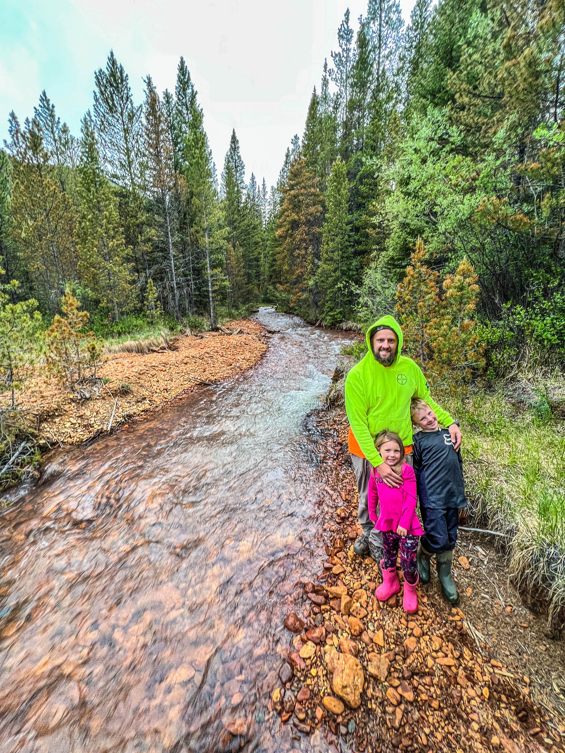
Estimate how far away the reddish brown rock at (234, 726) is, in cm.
167.0
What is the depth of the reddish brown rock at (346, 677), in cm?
177.5
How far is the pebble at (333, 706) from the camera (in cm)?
168.9
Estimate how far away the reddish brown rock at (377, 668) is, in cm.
182.2
